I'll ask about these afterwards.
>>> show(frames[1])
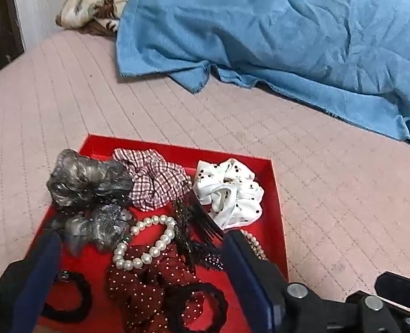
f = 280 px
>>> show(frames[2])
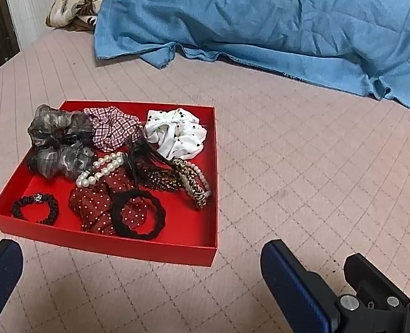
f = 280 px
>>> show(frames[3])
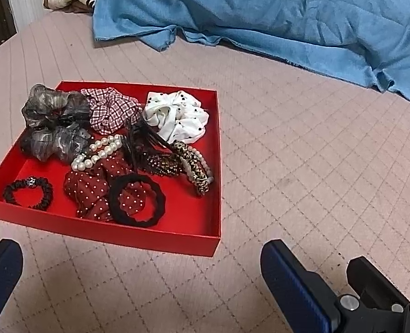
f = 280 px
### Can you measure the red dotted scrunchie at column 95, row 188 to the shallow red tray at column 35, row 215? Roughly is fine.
6 cm

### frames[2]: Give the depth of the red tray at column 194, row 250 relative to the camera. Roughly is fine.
25 cm

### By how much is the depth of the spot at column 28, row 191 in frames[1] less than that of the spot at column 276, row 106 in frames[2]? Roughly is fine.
20 cm

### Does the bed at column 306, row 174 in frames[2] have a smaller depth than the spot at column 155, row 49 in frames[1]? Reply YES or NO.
YES

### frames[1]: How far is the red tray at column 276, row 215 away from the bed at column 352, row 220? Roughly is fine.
14 cm

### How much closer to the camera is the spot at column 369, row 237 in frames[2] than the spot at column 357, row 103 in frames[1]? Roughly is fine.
24 cm

